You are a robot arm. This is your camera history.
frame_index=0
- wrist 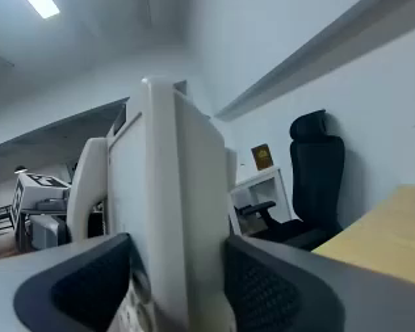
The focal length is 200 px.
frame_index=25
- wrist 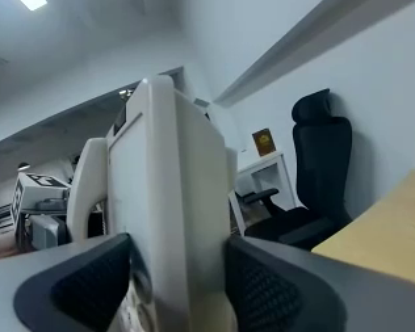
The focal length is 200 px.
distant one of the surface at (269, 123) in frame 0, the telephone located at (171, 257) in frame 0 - The surface at (269, 123) in frame 0
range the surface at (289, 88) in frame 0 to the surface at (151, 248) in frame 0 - 5.0 feet
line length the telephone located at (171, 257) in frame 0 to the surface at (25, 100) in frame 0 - 13.2 feet
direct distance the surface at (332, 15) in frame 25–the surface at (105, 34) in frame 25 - 10.3 feet
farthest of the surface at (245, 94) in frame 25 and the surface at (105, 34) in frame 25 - The surface at (105, 34) in frame 25
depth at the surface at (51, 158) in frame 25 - 11.7 feet
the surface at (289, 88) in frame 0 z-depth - 4.4 feet
